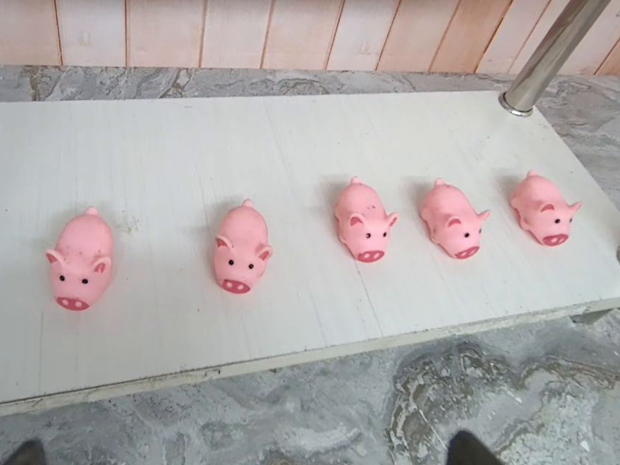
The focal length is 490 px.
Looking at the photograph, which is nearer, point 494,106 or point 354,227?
point 354,227

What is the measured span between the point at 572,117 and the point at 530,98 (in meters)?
0.178

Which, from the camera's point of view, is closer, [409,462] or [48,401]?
[48,401]

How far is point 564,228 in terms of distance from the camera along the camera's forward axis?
0.353 metres

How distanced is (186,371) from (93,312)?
58 millimetres

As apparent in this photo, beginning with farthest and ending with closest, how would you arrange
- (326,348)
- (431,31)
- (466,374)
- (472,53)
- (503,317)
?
(472,53) → (431,31) → (466,374) → (503,317) → (326,348)

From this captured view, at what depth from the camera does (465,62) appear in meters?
0.605

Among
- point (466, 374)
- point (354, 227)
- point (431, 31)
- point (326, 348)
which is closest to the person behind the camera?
point (326, 348)

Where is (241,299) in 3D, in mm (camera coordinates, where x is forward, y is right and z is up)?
(281, -41, -35)

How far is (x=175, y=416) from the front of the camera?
30.1 centimetres

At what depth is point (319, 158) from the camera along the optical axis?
35.5 cm

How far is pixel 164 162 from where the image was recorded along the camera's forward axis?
1.045ft

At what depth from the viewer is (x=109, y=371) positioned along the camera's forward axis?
0.241 m

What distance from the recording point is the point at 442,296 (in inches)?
12.56

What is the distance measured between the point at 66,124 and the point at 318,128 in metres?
0.182

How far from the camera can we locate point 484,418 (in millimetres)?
357

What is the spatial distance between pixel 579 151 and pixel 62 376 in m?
0.528

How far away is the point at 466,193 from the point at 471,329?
0.098 metres

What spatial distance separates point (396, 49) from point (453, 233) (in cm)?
30.6

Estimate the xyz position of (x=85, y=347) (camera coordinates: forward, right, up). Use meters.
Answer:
(0.243, -0.115, -0.054)

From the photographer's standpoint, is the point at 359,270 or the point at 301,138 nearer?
the point at 359,270

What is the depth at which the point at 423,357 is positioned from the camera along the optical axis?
0.368 meters

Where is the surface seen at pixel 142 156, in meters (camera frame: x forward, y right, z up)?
(0.316, -0.114, 0.048)
